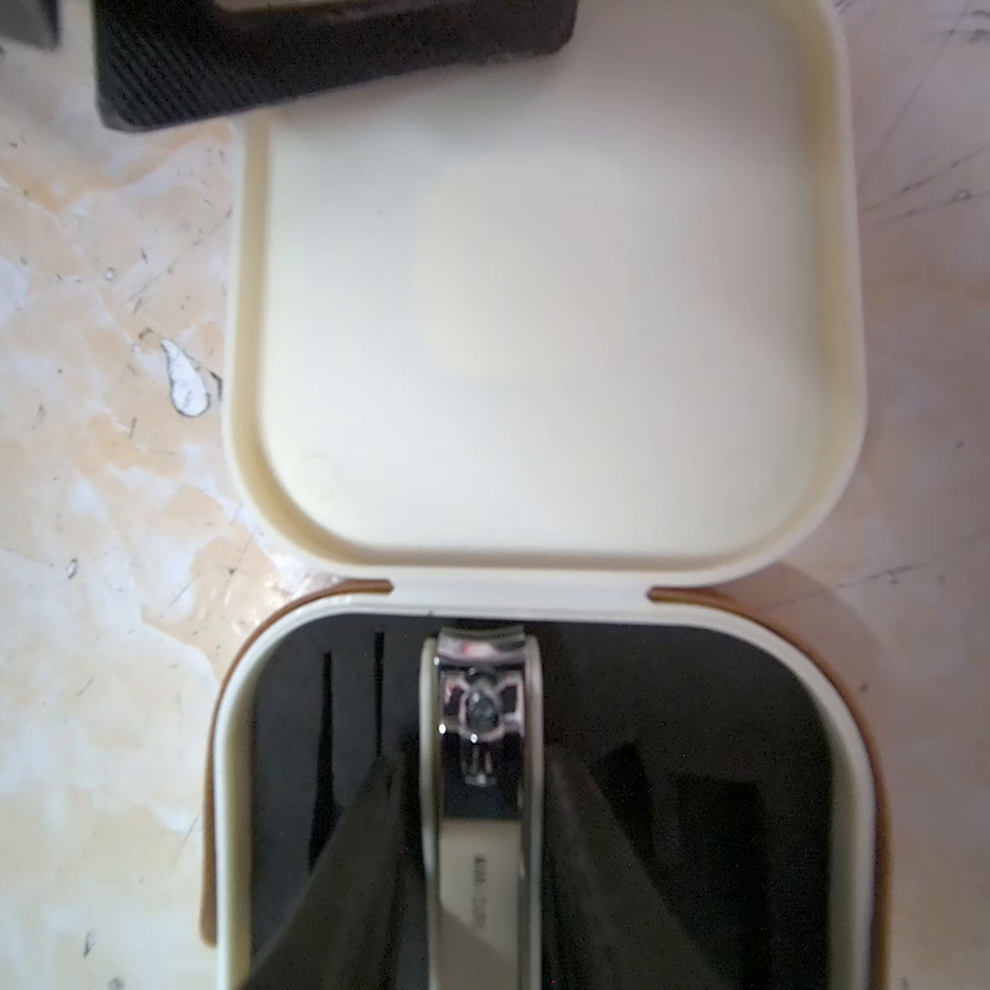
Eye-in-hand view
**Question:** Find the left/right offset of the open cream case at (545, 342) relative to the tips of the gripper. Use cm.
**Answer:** Right by 1.5 cm

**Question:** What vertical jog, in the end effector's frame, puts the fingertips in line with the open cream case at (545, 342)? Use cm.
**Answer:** Up by 6.4 cm

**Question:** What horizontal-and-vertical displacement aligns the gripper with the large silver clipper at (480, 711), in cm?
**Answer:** Right by 0.2 cm and up by 1.6 cm

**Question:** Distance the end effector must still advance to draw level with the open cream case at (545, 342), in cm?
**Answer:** 4.1 cm

